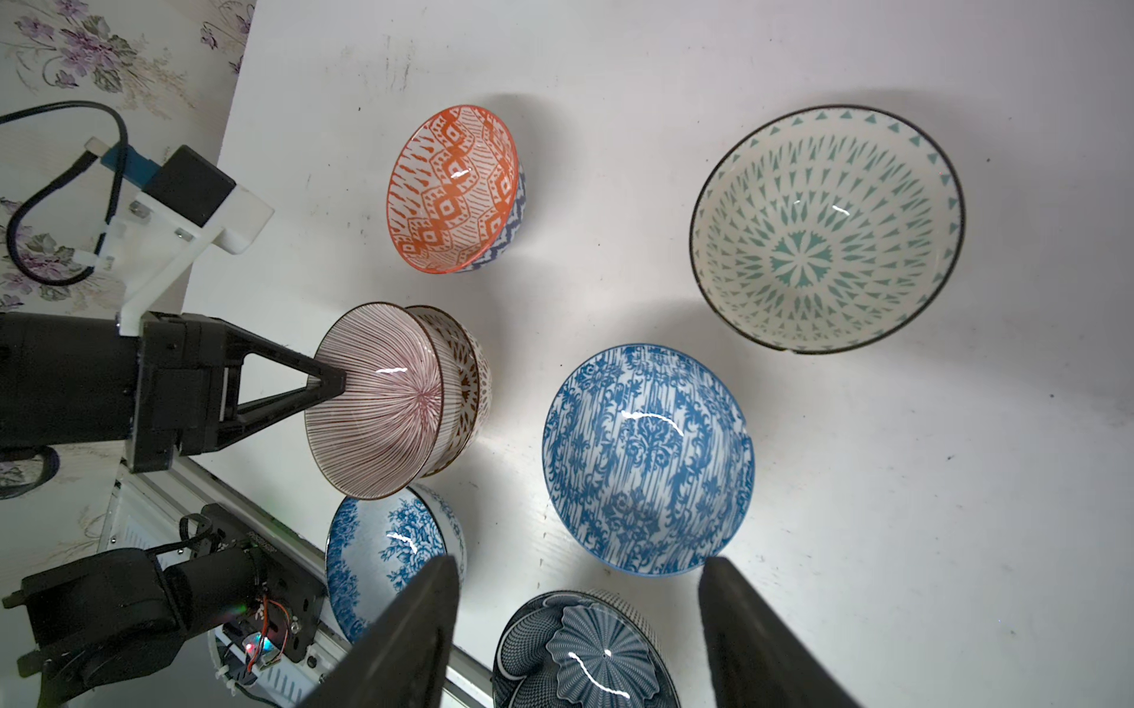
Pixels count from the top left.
Query: Ignore everything else; how wide is the blue-white damask bowl at column 647, row 443? Measure in cm. Digits only.
Result: 11.7
Query: depth from camera for the green-lattice white bowl at column 828, row 225
Measure in cm. Digits only.
Result: 23.6
